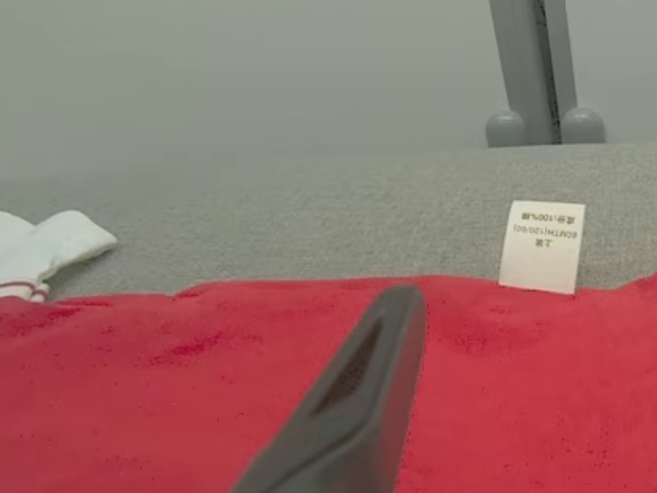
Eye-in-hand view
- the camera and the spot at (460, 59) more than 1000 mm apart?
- No
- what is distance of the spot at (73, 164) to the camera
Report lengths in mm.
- 942 mm
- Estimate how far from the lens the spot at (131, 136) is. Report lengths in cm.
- 89.0 cm
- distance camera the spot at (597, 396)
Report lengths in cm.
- 21.1 cm
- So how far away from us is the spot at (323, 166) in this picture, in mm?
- 416 mm
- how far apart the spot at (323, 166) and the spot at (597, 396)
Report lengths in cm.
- 23.5 cm
